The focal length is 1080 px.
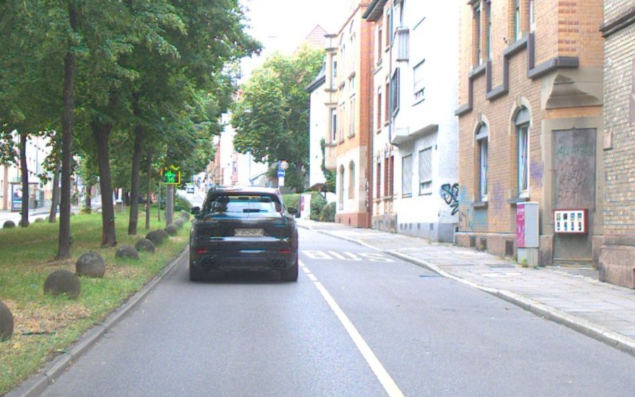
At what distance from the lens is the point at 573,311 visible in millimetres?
14808

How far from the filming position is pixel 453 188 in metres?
36.9

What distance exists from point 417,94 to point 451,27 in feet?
12.8

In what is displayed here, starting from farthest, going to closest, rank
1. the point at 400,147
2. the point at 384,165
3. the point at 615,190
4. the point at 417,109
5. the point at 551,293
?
the point at 384,165 → the point at 400,147 → the point at 417,109 → the point at 615,190 → the point at 551,293

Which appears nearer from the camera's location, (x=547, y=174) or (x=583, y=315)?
(x=583, y=315)

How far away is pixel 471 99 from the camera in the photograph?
105 feet

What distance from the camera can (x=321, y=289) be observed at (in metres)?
18.0

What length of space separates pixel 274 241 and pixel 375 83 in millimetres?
39190

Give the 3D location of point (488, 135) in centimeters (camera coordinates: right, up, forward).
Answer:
(471, 165, 2998)

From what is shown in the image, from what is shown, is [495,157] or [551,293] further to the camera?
[495,157]

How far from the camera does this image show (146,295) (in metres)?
16.1

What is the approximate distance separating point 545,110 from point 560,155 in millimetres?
1038

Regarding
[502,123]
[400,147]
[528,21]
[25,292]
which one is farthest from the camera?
[400,147]

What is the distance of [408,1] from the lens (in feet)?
140

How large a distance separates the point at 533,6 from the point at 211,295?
43.2ft

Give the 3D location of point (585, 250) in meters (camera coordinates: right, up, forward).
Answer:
(5.85, -1.08, 23.85)

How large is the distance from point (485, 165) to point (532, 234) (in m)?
7.21

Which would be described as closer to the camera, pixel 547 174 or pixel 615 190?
pixel 615 190

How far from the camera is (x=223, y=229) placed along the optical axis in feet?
61.0

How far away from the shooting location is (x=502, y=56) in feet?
93.7

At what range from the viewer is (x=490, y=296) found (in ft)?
59.8

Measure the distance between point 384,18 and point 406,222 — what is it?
12431mm

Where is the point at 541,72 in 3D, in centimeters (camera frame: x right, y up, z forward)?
(502, 270, 2444)
